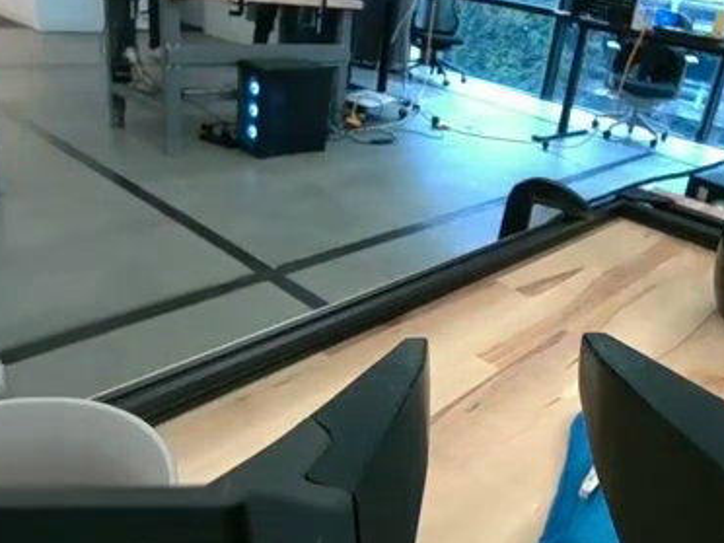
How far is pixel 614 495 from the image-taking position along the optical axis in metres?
0.087

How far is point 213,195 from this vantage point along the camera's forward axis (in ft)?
10.179

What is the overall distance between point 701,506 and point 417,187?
349.4cm

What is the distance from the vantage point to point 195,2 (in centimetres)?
368.8

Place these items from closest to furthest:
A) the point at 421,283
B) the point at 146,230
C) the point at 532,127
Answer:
the point at 421,283
the point at 146,230
the point at 532,127

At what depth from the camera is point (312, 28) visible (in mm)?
3954

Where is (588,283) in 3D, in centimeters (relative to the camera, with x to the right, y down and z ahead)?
(22.2, 1.2, 59.5)

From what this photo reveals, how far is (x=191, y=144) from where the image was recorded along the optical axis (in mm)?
3791

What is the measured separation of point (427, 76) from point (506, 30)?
3.050 ft

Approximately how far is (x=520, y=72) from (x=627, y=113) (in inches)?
39.16

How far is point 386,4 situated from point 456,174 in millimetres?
1708

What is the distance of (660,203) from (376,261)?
184.9 cm

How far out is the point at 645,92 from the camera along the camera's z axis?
459.7 centimetres

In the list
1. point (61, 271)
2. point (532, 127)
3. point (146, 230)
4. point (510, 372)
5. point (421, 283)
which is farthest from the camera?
point (532, 127)

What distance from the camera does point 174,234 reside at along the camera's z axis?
2.670m

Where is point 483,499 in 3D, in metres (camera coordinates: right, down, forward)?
(0.067, 0.124, 0.341)

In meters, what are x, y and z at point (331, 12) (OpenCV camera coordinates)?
(-0.179, -1.612, 3.928)

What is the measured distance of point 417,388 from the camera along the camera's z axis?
8.8cm

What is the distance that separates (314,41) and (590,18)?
79.98 inches

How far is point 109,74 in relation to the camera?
12.538 feet

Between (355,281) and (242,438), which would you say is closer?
(242,438)

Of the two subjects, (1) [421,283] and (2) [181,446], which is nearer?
(2) [181,446]

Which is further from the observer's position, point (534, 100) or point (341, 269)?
point (534, 100)
